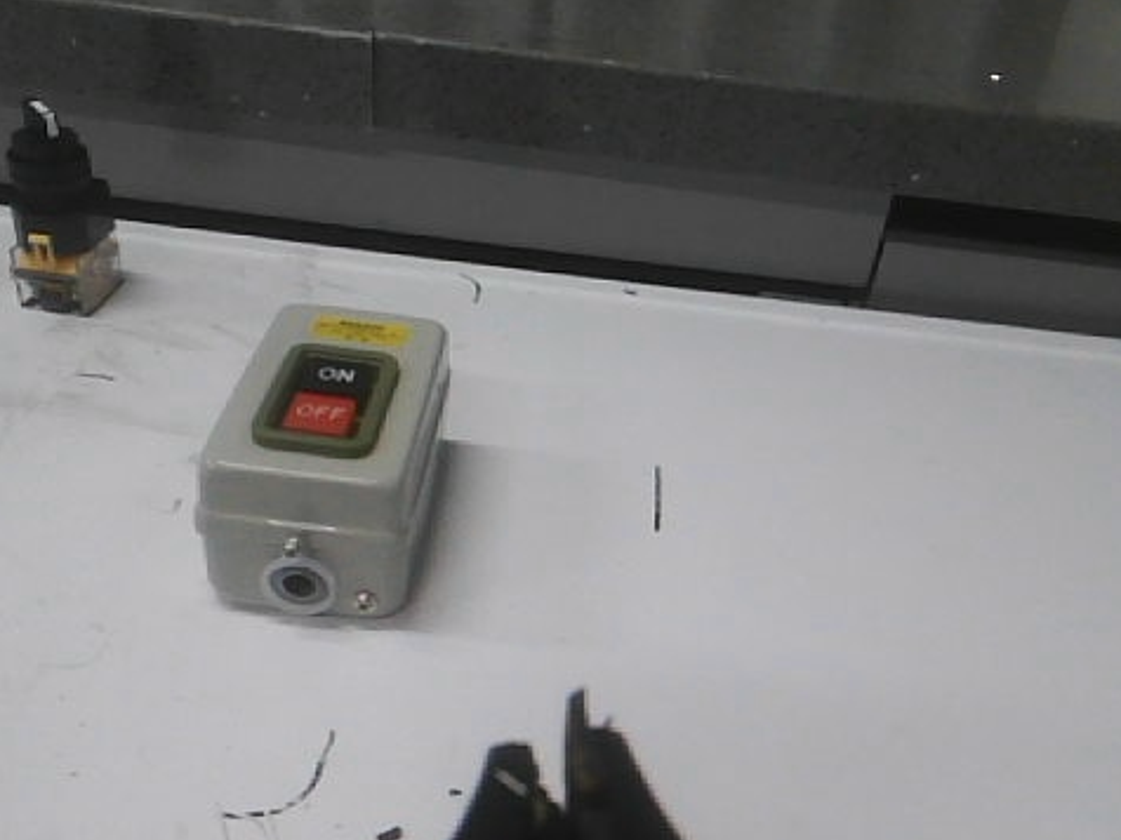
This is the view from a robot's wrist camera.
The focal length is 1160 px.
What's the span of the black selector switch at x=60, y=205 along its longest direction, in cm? Approximately 7.1 cm
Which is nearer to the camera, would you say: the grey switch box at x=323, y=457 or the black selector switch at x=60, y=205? The grey switch box
